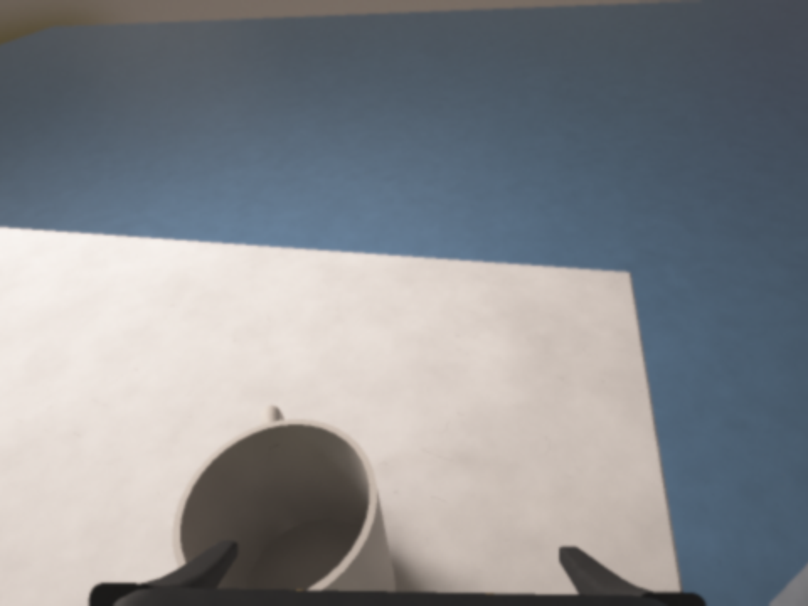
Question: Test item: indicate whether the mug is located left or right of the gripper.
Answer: The side of the gripper that the mug is on is the left.

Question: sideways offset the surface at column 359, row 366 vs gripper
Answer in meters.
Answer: In the left-right direction, the surface at column 359, row 366 is displaced from the claw by 0.033 meters to the left.

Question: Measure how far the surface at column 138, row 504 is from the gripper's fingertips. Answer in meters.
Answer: The surface at column 138, row 504 lies roughly 0.253 meters from the fingertips.

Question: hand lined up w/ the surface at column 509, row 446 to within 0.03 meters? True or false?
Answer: False

